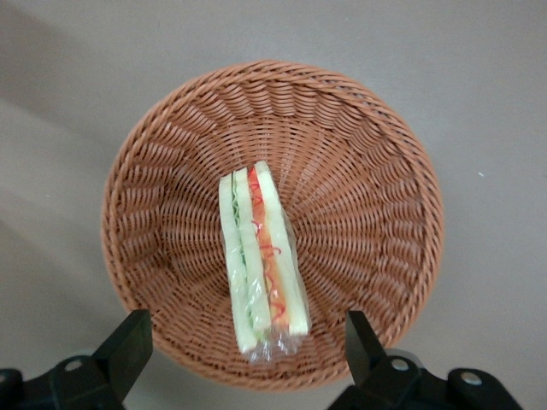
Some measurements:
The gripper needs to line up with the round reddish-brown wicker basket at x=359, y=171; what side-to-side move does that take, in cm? Right by 9cm.
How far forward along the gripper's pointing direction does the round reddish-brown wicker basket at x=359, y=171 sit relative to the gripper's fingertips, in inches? 6in.
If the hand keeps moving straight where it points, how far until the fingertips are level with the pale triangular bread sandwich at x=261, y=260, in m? 0.08m.
